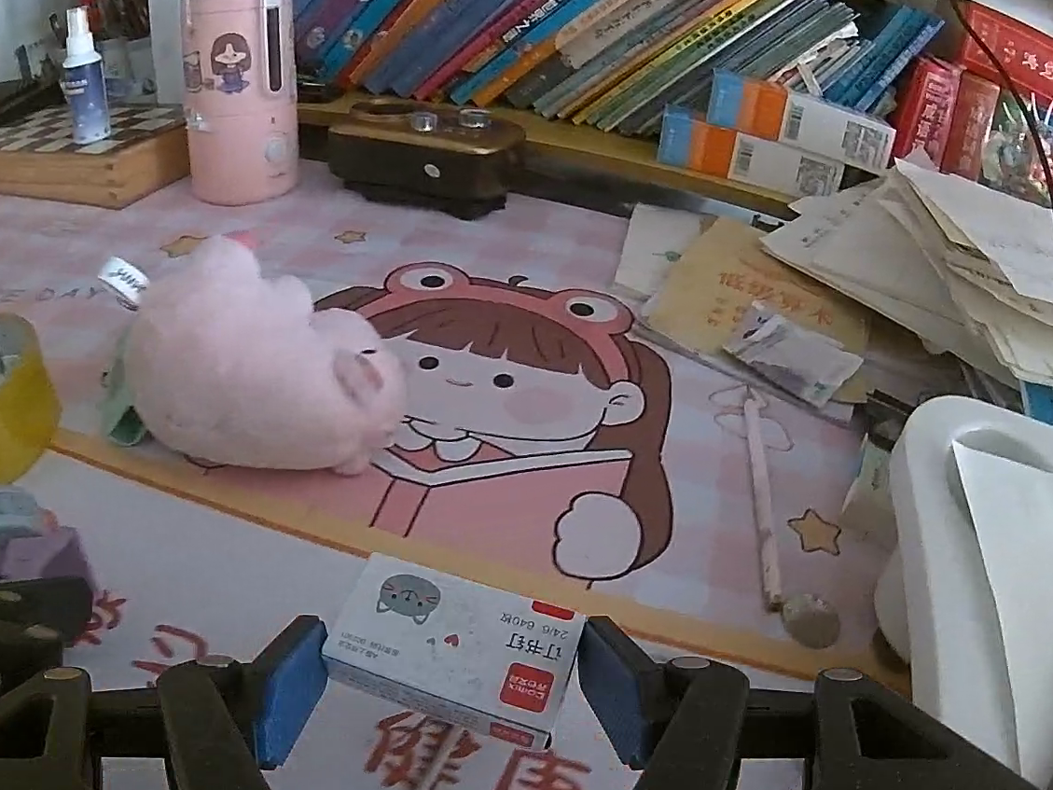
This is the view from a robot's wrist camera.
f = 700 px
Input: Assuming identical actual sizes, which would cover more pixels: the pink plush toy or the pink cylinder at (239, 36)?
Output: The pink plush toy
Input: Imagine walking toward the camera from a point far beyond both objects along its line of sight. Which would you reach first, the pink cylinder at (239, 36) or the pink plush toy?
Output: The pink cylinder
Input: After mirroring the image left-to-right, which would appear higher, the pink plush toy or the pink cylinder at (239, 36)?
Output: The pink cylinder
